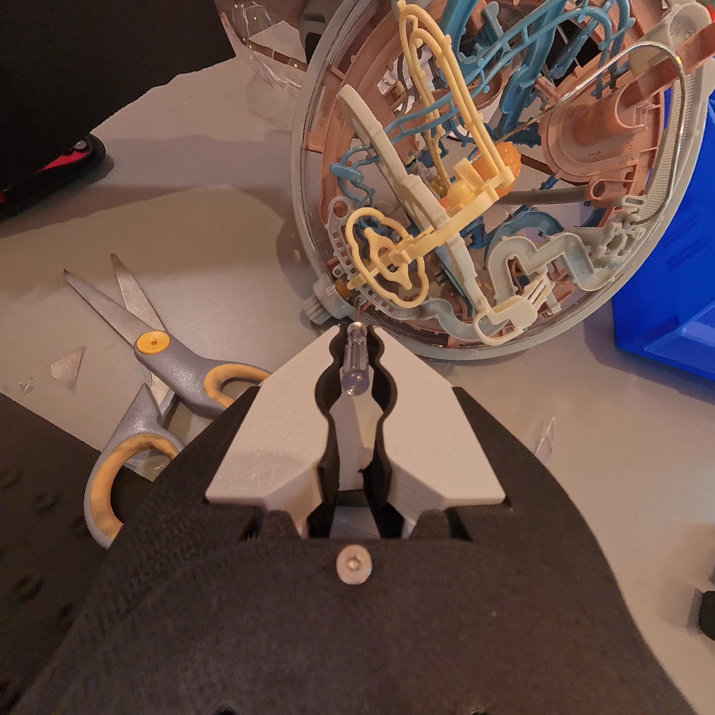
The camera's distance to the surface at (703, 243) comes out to 7.5 in.
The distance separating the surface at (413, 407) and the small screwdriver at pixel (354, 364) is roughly 1.4 in.
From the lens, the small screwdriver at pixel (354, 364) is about 4.6 in away.
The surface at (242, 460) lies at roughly 2.8 in from the camera.
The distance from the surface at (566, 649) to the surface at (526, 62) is 8.3 in.
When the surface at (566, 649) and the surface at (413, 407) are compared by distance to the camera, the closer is the surface at (566, 649).
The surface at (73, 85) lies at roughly 6.7 in from the camera.
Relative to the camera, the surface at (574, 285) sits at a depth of 6.8 in.
